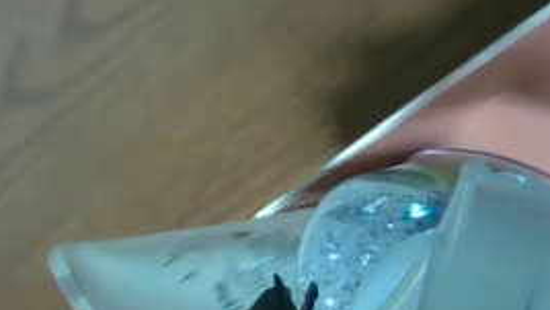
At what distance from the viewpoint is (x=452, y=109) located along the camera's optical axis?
0.34 metres

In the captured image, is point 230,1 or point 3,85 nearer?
point 230,1

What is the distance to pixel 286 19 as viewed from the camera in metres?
0.40

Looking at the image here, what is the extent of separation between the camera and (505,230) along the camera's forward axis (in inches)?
3.44

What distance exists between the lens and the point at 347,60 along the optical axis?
1.245ft

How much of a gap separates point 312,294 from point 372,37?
279 millimetres

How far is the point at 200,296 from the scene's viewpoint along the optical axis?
0.687 ft

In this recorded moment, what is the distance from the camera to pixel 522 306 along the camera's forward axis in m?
0.08

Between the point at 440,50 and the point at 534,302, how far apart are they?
0.920ft

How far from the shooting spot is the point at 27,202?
54.6 cm

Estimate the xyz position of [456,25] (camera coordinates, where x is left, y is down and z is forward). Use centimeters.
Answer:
(-9.6, -6.8, 33.9)

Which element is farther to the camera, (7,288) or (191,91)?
(7,288)

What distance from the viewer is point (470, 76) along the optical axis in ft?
1.09

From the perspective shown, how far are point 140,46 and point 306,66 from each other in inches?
5.27

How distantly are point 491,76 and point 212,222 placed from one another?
0.21m

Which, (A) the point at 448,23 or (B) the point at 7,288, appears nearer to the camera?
(A) the point at 448,23

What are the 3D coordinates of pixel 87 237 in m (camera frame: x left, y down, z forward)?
(0.128, 0.056, 0.511)

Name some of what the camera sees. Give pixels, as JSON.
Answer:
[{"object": "bottle", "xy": [419, 253]}]
